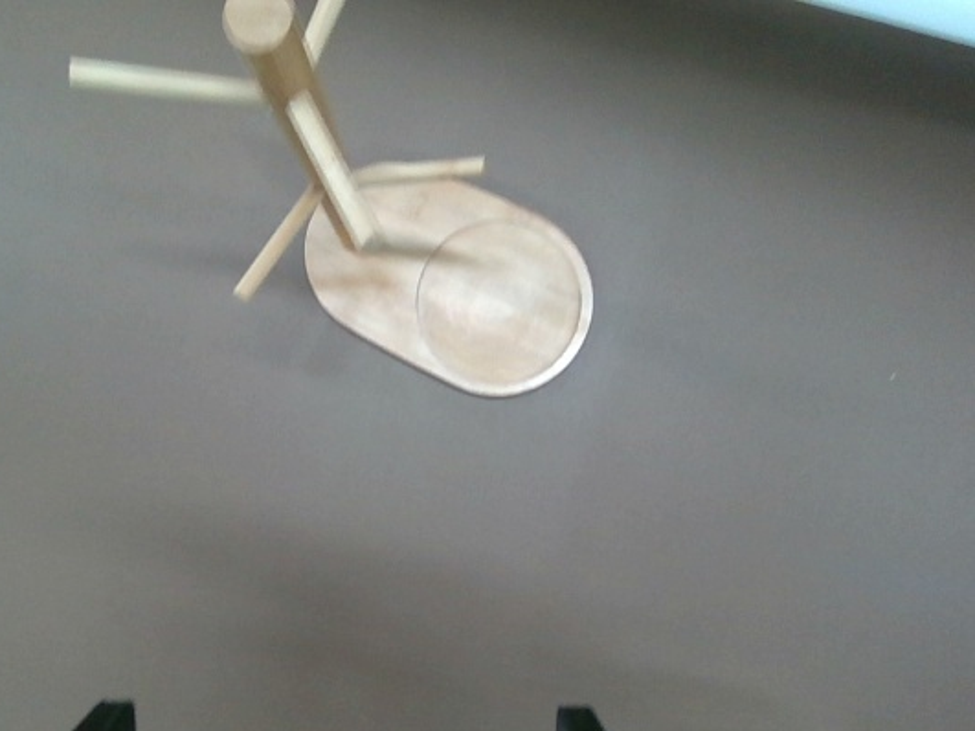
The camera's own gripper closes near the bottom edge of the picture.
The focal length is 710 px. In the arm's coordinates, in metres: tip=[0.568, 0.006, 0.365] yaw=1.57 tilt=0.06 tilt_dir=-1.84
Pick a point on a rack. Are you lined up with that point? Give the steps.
Rack: at (463, 285)
Spot straight below the gripper: (411, 496)
Error right in the image ~ 0.041 m
Error up in the image ~ 0.155 m
Image right, in the arm's axes = (cos(yaw), sin(yaw)) = (cos(1.57), sin(1.57)) = (0.001, 1.000)
Image up, in the arm's axes = (-sin(yaw), cos(yaw)) = (-1.000, 0.001)
Move = error right * image right + error up * image up = 0.041 * (0.001, 1.000) + 0.155 * (-1.000, 0.001) = (-0.155, 0.041) m
Goal = tip + move = (0.568, 0.006) + (-0.155, 0.041) = (0.413, 0.047) m
Length of the move = sqrt((-0.155)**2 + 0.041**2) = 0.160 m
Lined up (within 0.02 m)? 0.160 >= 0.02, so no
